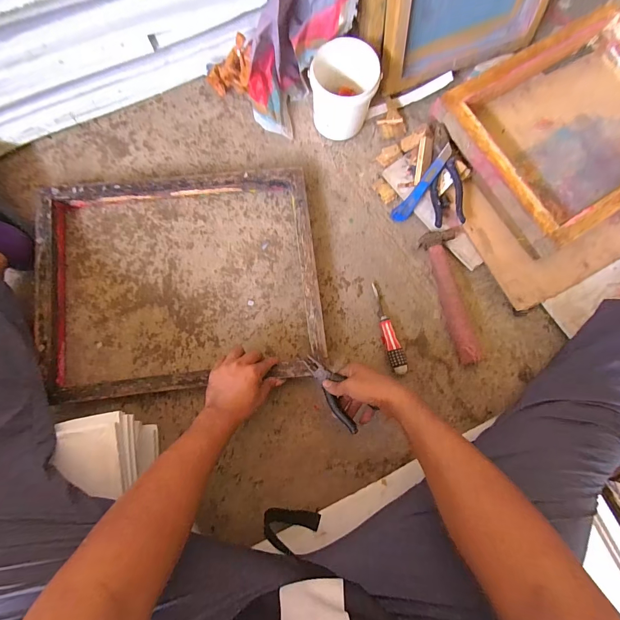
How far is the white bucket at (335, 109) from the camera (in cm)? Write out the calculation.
Edge pixels: (343, 36), (343, 141)
True size across the line of sight ≈ 20.4 cm
Size in pixels = 141 − 36 = 105 px
Focal length ≈ 330 px
Distance = focal length × true size ÷ size in pixels = 330 × 20.4 ÷ 105 = 64.1 cm
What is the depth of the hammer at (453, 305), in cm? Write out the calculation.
Edge pixels: (439, 229), (463, 366)
True size across the line of sight ≈ 27.2 cm
Size in pixels = √((463 − 439)² + (366 − 229)²) = 139 px
Distance = focal length × true size ÷ size in pixels = 330 × 27.2 ÷ 139 = 64.6 cm
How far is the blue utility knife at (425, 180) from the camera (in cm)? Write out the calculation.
Edge pixels: (451, 150), (393, 221)
True size across the line of sight ≈ 18.6 cm
Size in pixels = √((451 − 393)² + (221 − 150)²) = 92 px
Distance = focal length × true size ÷ size in pixels = 330 × 18.6 ÷ 92 = 66.7 cm
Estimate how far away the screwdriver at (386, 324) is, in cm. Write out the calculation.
Edge pixels: (371, 283), (406, 373)
True size across the line of sight ≈ 18.6 cm
Size in pixels = √((406 − 371)² + (373 − 283)²) = 97 px
Distance = focal length × true size ÷ size in pixels = 330 × 18.6 ÷ 97 = 63.3 cm
